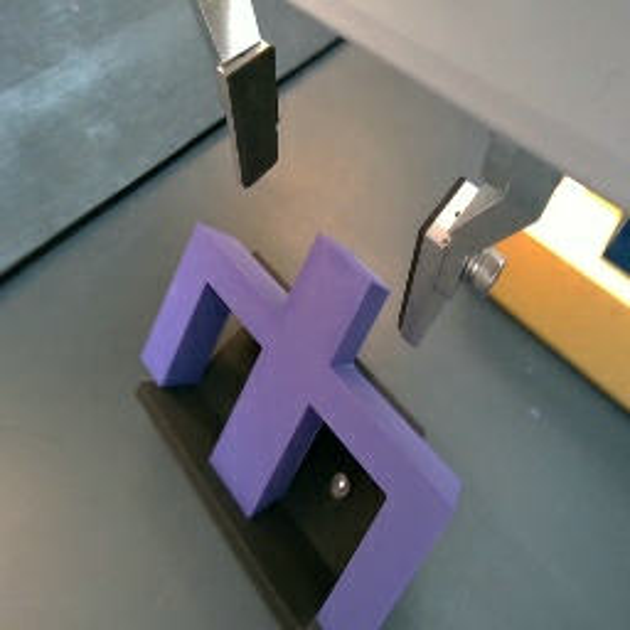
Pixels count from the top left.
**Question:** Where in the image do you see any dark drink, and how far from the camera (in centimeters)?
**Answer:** No dark drink visible

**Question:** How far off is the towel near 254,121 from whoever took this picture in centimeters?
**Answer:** Not found

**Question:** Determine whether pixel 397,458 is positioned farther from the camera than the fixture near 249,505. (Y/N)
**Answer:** N

